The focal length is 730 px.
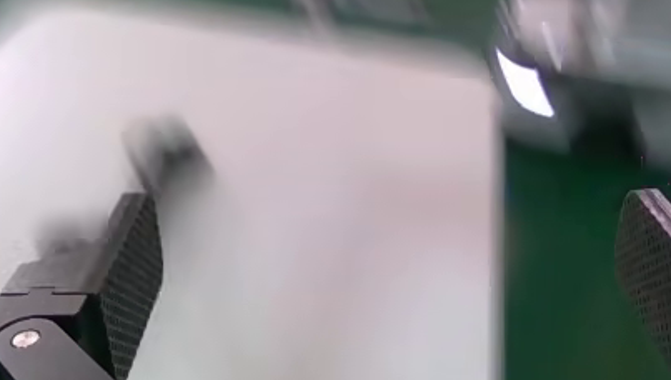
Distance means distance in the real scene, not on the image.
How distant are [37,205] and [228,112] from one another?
6.65 inches

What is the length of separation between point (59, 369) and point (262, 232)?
0.427m

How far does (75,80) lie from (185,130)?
0.115 m

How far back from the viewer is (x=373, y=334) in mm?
476

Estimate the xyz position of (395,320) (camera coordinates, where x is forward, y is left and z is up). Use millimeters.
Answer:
(483, -40, -86)

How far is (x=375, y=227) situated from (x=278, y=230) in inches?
2.77

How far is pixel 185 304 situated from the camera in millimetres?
483

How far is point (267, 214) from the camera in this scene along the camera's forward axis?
1.757ft

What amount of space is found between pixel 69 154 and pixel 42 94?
0.079m

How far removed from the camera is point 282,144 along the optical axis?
0.586 metres

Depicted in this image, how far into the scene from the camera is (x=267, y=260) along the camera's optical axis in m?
0.507

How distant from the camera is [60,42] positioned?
65.8 cm

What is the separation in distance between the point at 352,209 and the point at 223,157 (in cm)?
11.1

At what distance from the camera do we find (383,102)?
627mm

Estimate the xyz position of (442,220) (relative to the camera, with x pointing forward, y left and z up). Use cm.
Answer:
(53.9, -7.9, -2.3)

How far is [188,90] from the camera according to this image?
2.036 ft

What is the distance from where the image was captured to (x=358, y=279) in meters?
0.502

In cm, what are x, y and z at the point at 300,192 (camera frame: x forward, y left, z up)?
(55.2, 2.6, -0.2)
